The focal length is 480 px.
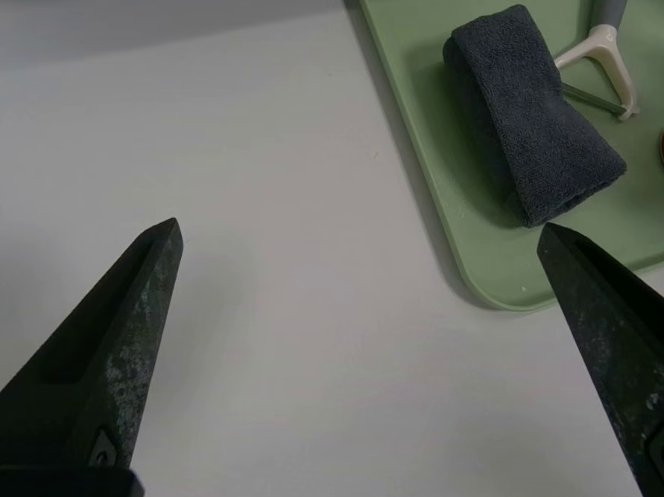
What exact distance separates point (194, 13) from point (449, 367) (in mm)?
271

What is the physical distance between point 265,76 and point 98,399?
266 millimetres

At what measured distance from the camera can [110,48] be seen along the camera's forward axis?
0.965 ft

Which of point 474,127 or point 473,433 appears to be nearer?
point 473,433

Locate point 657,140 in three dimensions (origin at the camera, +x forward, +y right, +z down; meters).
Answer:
(0.331, 0.223, -0.074)

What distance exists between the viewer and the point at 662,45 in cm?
35.4

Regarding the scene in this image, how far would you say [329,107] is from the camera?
0.305 metres

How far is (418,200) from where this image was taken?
29.7 cm

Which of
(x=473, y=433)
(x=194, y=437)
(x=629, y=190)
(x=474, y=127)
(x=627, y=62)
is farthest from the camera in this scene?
(x=627, y=62)

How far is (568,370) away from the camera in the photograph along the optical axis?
28.2 cm

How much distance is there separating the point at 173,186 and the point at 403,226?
13.8 centimetres

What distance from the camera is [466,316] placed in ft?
0.924

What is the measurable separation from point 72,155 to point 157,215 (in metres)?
0.061

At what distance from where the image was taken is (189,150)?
0.931ft

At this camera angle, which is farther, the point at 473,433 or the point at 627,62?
the point at 627,62

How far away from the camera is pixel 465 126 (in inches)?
12.30

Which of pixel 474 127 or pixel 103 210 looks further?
pixel 474 127

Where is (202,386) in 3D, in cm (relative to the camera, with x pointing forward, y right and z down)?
(25.1, -6.8, 7.3)

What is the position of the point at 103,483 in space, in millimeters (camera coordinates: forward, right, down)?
(60, -29, 30)

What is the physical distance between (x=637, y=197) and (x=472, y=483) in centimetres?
21.1

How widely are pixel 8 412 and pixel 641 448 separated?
0.349 feet

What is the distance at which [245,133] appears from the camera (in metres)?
0.292

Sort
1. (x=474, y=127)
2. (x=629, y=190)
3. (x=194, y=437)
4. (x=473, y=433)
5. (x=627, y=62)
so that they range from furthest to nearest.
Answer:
(x=627, y=62) > (x=629, y=190) > (x=474, y=127) > (x=473, y=433) > (x=194, y=437)
